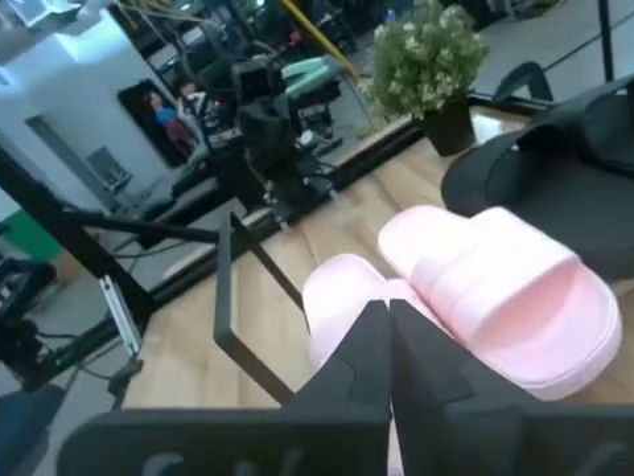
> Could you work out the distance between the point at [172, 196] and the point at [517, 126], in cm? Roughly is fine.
93cm or so.
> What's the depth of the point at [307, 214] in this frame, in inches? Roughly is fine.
That's 31in.
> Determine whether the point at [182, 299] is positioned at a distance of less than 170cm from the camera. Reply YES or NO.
YES
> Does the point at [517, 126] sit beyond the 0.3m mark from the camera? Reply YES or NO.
YES
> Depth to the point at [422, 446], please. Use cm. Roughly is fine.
It's about 7cm away.
